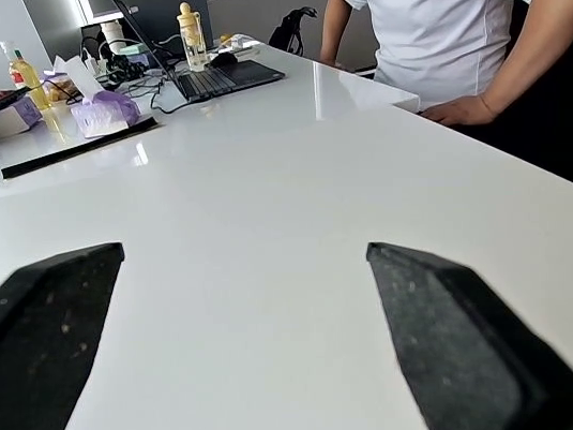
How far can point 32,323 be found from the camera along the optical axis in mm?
56

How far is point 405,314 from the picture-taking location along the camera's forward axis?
82mm

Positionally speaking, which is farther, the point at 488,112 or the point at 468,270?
the point at 488,112

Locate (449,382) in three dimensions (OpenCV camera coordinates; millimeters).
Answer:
(32, 33, 65)

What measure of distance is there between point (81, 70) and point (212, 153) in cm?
38.2

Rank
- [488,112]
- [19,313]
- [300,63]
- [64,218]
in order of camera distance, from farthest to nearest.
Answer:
[300,63] → [488,112] → [64,218] → [19,313]

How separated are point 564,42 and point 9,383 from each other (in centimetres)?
84.9

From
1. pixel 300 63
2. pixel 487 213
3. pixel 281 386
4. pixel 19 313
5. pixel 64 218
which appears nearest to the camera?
pixel 19 313

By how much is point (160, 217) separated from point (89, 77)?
1.553 feet

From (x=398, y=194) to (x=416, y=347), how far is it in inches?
10.31

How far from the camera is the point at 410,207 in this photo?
0.995 feet

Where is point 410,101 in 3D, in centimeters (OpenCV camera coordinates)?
(19.7, -18.1, 55.8)

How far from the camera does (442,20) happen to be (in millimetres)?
795

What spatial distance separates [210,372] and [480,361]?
0.536ft

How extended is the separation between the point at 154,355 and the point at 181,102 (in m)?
0.707

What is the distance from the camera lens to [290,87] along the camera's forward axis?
2.440ft

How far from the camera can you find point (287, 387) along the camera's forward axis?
17.4 cm

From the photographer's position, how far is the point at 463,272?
71 millimetres

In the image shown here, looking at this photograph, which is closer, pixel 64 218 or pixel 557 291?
pixel 557 291

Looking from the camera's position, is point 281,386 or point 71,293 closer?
point 71,293

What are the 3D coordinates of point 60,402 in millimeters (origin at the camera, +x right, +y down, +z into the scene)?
(-47, 39, 62)

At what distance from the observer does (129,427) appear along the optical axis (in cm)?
16.2

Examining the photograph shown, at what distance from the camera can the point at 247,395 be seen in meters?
0.172
